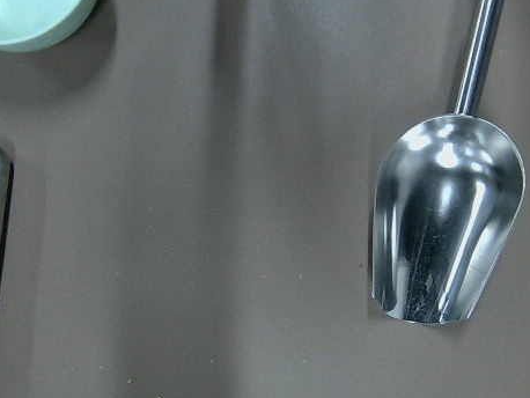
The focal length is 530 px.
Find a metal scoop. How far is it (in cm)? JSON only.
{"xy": [450, 183], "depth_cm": 36.7}
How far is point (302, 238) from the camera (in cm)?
40.1
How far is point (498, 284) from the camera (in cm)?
39.1
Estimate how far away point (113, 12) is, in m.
0.417
